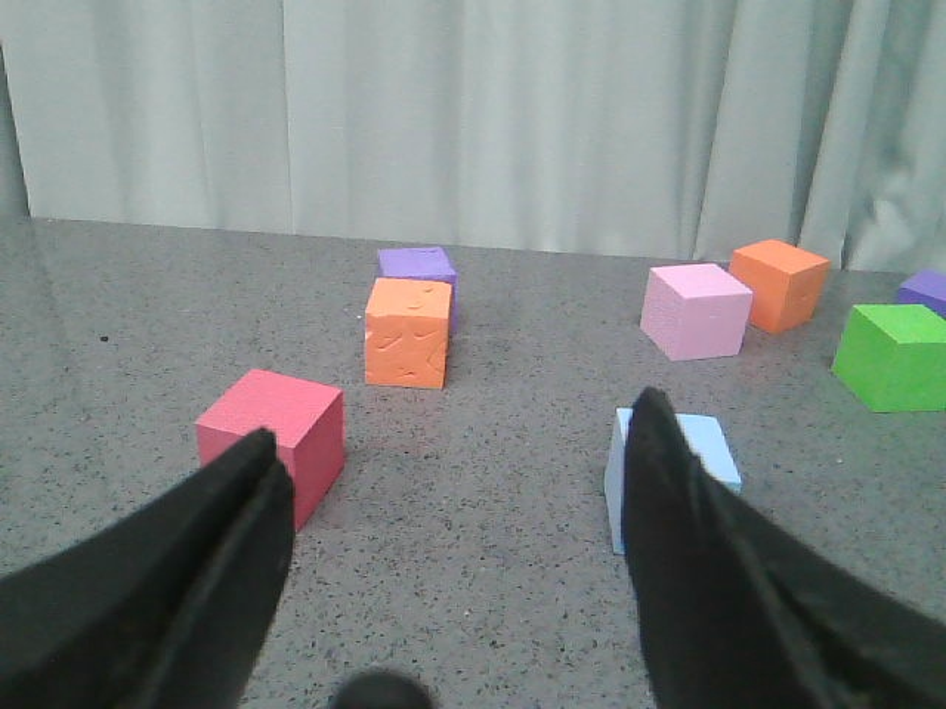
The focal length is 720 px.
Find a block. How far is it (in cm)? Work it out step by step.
Location: (303, 412)
Edge pixels: (223, 395), (339, 473)
Size in the image = √((339 − 223)² + (473 − 395)²) = 140 px
Real size ≈ 8.6 cm
Distance from the camera = focal length × real size ÷ size in the image = 720 × 8.6 ÷ 140 = 44.2 cm
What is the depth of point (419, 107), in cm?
74.3
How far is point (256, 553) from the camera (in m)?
0.093
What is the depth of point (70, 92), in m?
0.754
